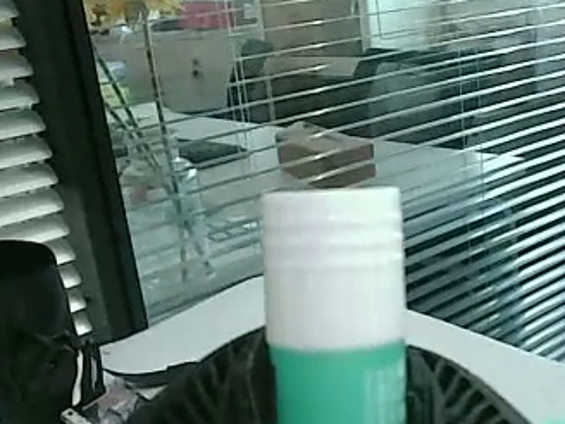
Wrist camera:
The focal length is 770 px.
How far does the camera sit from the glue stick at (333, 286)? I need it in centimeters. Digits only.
12.1
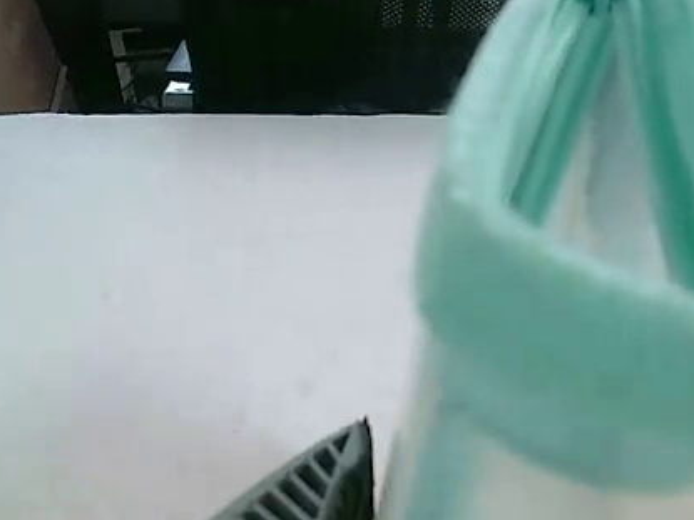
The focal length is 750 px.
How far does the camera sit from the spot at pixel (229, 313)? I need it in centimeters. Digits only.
35.7
